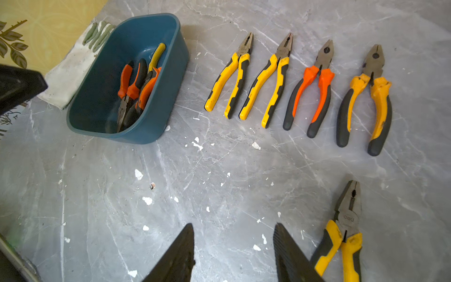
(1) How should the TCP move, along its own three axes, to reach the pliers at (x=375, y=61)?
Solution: Right: 21.2 cm; up: 8.3 cm; forward: 19.9 cm
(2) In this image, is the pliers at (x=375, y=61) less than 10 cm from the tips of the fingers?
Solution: No
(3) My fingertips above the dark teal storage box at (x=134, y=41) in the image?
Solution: No
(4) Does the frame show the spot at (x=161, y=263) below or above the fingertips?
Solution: Below
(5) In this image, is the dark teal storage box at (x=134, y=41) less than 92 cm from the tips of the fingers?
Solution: Yes
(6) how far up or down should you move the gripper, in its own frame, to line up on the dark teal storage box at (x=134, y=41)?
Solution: Up: 11.6 cm
